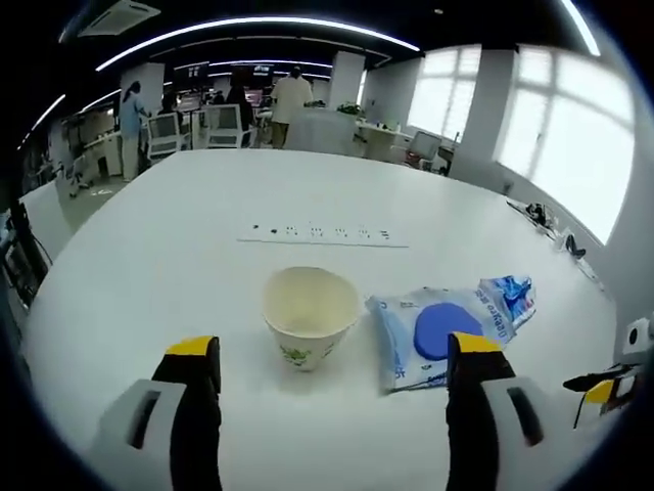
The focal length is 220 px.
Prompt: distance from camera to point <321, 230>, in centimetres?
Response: Point <321, 230> sits about 36.6 cm away.

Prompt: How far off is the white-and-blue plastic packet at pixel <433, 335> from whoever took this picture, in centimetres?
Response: Depth: 21.2 cm.

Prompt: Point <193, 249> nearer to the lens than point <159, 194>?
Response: Yes.

